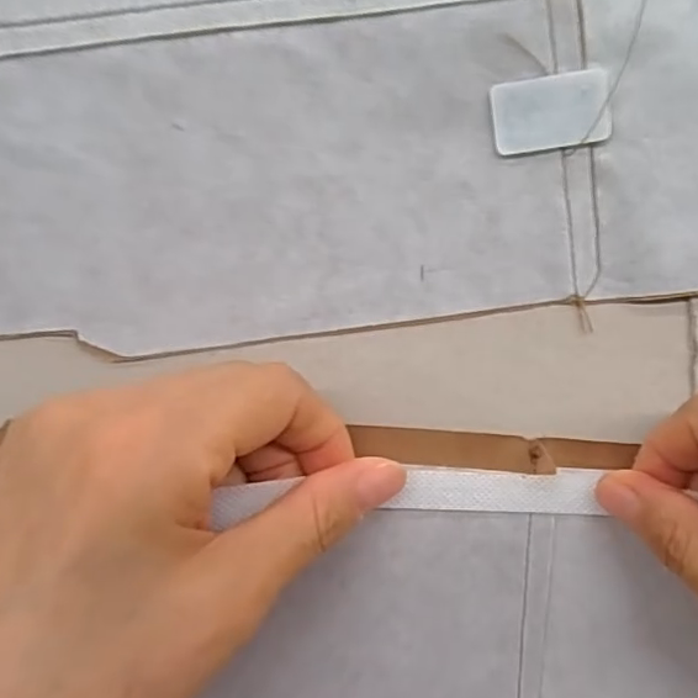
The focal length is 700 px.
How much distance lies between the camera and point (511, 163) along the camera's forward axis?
20.3 centimetres

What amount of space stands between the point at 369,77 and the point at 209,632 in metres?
0.152

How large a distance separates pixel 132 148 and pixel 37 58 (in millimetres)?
33

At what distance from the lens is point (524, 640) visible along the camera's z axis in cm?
20.7

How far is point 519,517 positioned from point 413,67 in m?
0.135

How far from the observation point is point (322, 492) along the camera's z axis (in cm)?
18.9

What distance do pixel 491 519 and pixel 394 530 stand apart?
31 mm

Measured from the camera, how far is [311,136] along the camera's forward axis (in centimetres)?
21.0

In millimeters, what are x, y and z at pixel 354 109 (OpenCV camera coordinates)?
(4, -67, 208)

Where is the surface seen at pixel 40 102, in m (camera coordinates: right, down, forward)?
(-0.081, -0.065, 0.218)

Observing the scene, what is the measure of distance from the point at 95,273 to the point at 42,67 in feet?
0.182

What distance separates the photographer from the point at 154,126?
213 mm

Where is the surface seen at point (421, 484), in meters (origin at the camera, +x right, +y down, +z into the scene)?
(0.023, 0.042, 0.209)

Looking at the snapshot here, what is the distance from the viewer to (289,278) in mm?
215

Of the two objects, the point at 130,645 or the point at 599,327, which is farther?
the point at 599,327

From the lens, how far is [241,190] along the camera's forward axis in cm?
21.3

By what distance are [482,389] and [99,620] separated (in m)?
0.118

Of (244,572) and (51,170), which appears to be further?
(51,170)

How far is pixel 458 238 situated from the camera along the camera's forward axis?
20.9 centimetres

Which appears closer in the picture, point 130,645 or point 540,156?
point 130,645

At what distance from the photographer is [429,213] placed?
20.9 centimetres
